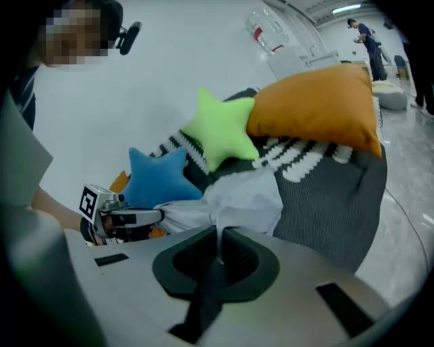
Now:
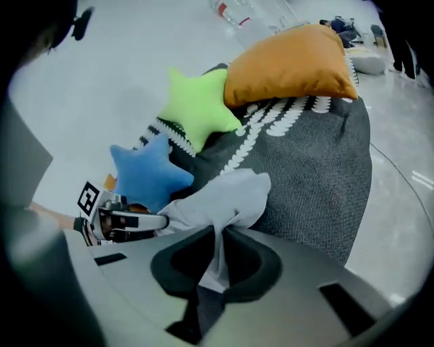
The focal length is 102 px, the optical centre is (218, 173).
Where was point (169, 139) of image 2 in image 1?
[187, 154]
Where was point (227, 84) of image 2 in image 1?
[252, 114]
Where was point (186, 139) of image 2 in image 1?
[203, 157]
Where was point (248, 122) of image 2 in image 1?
[266, 155]
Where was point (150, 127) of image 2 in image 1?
[171, 138]
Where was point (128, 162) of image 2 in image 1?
[143, 167]
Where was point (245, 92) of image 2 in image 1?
[269, 127]
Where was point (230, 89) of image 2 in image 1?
[254, 121]
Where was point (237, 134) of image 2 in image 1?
[253, 165]
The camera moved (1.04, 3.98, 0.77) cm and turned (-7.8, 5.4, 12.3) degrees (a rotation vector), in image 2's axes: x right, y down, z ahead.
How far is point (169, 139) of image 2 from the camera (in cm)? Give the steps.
Match in image 1: (187, 154)
Lens distortion: small
Corrected for the turn = (187, 154) rotated by (7.8, -5.4, -12.3) degrees = (170, 147)
Disparity in y = 147 − 139 = 8 px, too small to triangulate
Depth by eye ≈ 45.1 cm
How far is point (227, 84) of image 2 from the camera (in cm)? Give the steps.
Match in image 1: (252, 114)
Lens distortion: too large to triangulate
Depth by eye ≈ 29.9 cm
